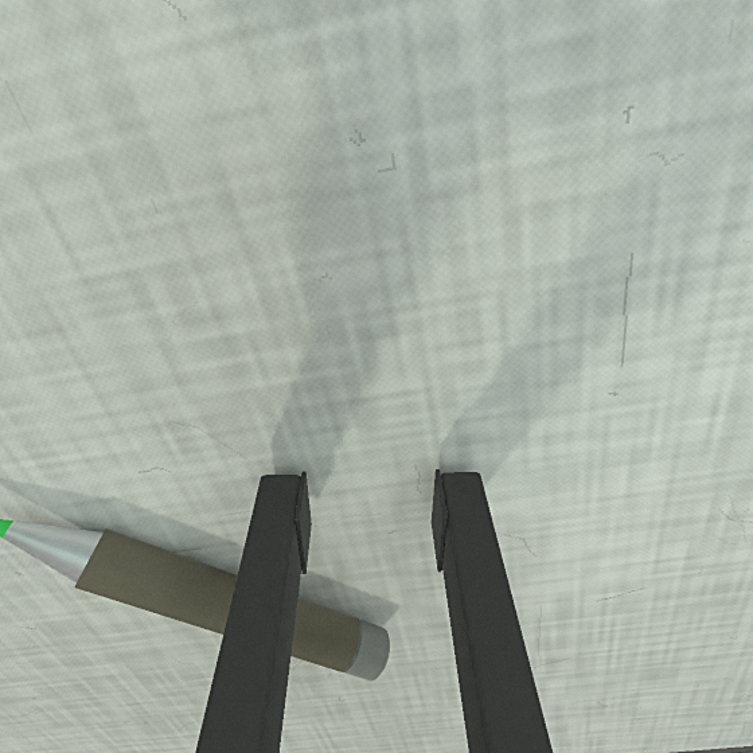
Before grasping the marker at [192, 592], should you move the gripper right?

No

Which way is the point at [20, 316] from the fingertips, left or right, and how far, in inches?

Left 2.9 inches

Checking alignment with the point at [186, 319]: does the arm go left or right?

Left

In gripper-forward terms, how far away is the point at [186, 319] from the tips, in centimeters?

0.6 centimeters

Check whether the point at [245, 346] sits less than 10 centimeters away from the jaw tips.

Yes

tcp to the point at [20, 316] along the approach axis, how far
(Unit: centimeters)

0.6 centimeters

